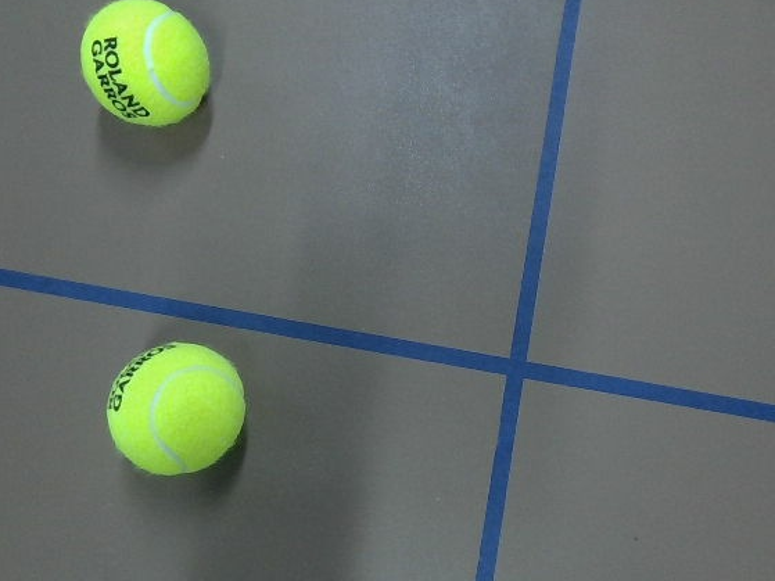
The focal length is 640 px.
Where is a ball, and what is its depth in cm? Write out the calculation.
Pixel: (143, 53)
Edge pixels: (113, 112), (175, 12)
Apparent span = sqrt((175 - 113)^2 + (112 - 12)^2) = 118 px
Actual span: about 6.5 cm
Depth = focal length * actual span / apparent span = 640 * 6.5 / 118 = 35.3 cm
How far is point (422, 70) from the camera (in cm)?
40.3
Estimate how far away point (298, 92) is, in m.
0.400
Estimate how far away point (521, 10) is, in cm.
41.0
